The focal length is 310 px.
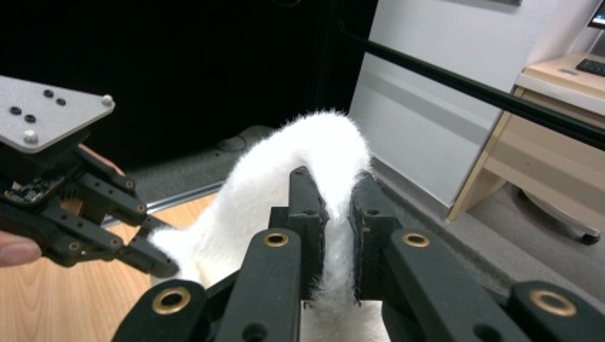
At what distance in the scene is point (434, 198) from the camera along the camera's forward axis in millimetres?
1503

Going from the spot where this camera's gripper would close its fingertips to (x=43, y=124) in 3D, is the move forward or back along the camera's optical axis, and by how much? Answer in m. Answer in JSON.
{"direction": "forward", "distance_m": 0.042}

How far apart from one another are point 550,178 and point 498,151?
0.193m

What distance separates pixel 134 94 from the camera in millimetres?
1283

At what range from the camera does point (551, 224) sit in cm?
154.2

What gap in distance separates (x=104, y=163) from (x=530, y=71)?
127.5 cm

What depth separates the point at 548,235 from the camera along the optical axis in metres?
1.475

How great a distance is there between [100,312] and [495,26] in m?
1.336

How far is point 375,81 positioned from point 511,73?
24.35 inches

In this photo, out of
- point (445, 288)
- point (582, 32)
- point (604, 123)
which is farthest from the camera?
point (582, 32)

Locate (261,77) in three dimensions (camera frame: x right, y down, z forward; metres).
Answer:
(-0.205, -0.477, 1.585)

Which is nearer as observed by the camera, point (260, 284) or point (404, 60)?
point (260, 284)

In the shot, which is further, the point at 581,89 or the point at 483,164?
the point at 483,164

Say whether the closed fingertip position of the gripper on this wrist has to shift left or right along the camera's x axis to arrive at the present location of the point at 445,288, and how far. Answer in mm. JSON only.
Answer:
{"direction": "right", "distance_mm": 17}

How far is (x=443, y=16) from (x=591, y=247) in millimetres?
1272

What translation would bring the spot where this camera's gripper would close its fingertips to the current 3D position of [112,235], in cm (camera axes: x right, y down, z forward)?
(-13.3, 3.6, 8.9)

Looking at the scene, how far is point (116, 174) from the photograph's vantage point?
22.9 centimetres

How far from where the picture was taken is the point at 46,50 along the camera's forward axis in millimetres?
1024

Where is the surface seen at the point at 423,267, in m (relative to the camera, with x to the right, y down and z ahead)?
(0.024, 0.019, 0.061)

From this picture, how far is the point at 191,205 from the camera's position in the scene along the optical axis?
1.770ft

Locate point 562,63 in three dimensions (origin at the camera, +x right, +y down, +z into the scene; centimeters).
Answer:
(95.2, -39.2, 112.3)

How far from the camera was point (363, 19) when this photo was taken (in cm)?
120.7

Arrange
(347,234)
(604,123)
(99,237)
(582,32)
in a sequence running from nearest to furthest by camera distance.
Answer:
(347,234), (99,237), (604,123), (582,32)

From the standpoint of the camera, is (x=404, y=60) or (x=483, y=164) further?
(x=483, y=164)

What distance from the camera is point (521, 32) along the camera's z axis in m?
1.018

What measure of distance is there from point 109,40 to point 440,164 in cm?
144.0

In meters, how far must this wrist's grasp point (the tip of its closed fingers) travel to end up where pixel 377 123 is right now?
1.605
